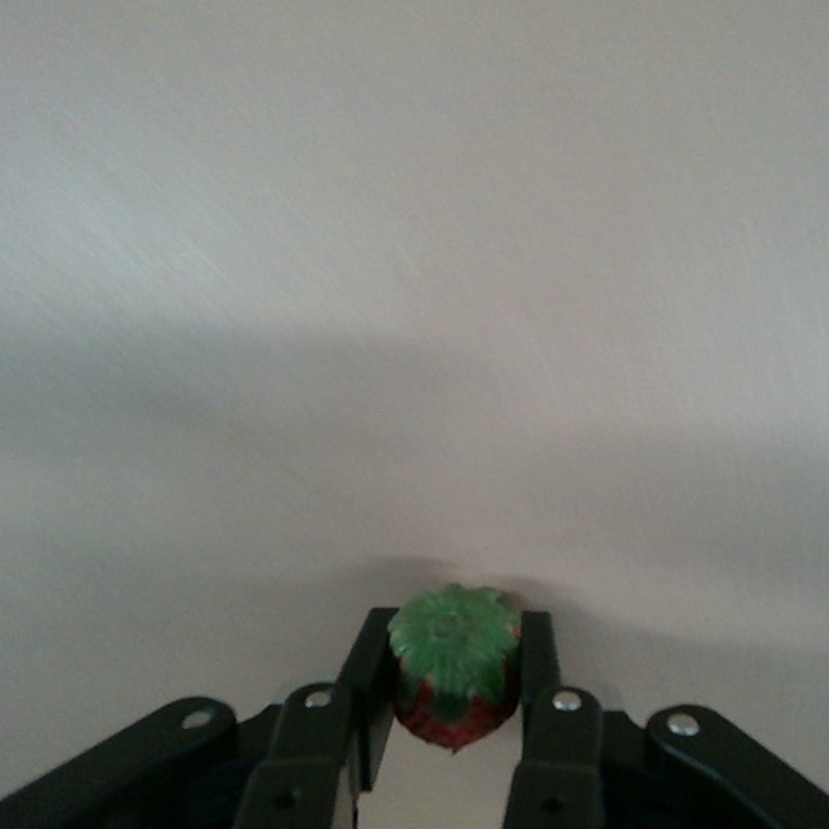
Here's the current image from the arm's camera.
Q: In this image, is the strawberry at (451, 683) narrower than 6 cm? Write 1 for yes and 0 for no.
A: 1
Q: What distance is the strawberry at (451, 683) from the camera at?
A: approx. 0.128 m
